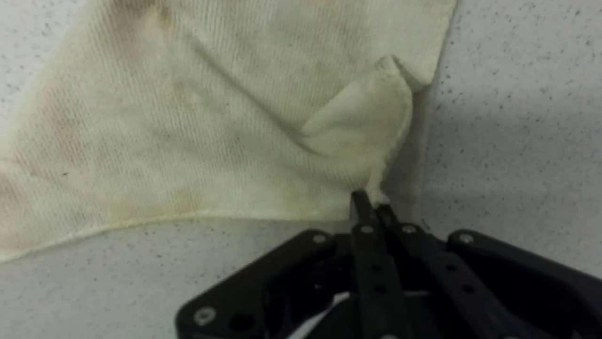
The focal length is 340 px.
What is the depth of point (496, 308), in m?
0.080
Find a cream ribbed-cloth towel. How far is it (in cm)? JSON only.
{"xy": [214, 107], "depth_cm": 17.8}
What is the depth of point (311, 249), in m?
0.114
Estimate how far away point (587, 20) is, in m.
0.182
